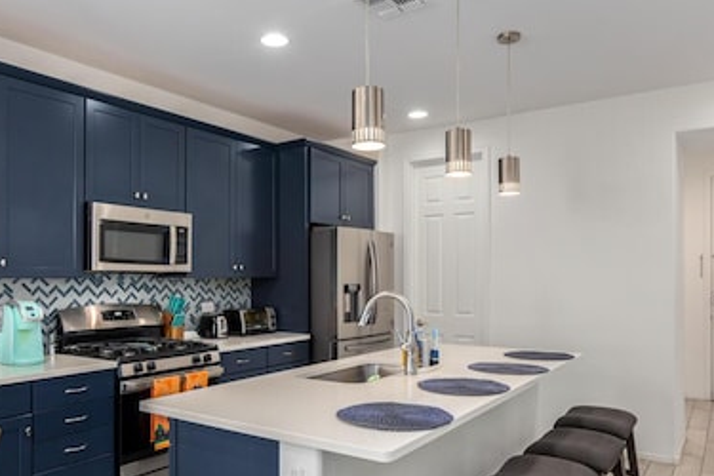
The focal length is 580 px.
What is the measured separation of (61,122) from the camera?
3251 mm

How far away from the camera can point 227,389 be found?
2.27 metres

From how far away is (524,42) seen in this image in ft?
11.5

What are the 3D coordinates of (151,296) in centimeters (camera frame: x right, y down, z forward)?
(-147, 42, 403)

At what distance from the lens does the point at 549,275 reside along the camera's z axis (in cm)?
474

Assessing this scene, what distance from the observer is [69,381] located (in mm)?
2833

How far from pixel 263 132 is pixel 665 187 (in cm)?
321

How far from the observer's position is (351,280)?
4703 mm

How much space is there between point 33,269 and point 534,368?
270 cm

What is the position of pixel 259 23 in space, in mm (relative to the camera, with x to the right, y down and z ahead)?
(-523, -1128, 3141)

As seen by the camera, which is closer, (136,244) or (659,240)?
(136,244)

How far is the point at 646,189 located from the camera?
4.41 m

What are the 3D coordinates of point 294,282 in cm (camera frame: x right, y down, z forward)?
(-52, 37, 473)

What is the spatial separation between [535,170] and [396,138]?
1.38 m

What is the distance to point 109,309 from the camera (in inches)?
144

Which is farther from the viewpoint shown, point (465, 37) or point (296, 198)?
point (296, 198)

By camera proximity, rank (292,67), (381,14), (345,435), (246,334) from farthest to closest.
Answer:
(246,334) → (292,67) → (381,14) → (345,435)

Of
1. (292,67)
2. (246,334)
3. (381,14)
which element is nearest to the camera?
(381,14)

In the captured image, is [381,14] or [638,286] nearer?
[381,14]

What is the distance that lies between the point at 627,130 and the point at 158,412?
3.96 m

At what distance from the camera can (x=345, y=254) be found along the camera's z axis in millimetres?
4661

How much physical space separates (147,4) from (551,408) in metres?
4.02

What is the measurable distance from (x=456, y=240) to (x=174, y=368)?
2860mm
